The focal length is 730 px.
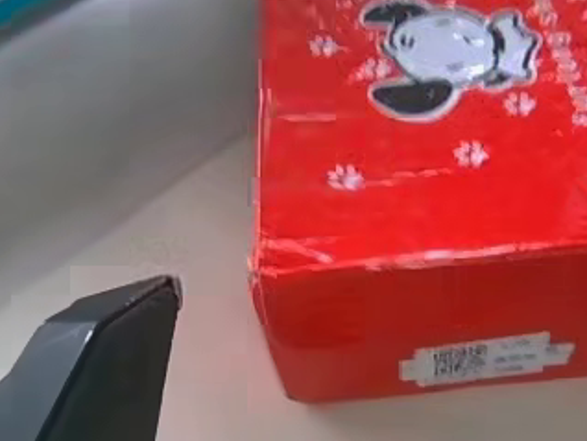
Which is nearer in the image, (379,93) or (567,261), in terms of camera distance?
(567,261)

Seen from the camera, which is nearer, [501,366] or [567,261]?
[567,261]

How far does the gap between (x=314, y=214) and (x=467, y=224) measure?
0.05 m

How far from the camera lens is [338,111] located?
25.5cm

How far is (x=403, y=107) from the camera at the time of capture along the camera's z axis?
252 millimetres

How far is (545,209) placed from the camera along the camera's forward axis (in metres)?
0.21

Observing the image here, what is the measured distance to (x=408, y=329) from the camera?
233 mm

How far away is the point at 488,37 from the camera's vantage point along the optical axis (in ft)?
0.89

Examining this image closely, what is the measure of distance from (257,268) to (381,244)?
0.123 feet

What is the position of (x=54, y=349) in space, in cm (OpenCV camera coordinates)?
(-2.5, 1.3, 7.7)

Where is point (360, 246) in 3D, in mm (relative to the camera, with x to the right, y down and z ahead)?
(20, 8, 217)

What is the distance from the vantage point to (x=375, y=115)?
0.827 feet

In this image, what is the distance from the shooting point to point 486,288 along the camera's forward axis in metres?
0.22

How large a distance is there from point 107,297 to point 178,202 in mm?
254

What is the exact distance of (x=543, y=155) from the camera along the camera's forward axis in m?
0.23

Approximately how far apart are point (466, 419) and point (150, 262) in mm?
150

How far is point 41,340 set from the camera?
7.9cm

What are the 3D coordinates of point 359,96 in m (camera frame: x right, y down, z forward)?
(0.023, -0.043, 0.259)

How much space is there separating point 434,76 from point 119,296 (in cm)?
19.4

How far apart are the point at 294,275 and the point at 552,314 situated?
0.278 ft
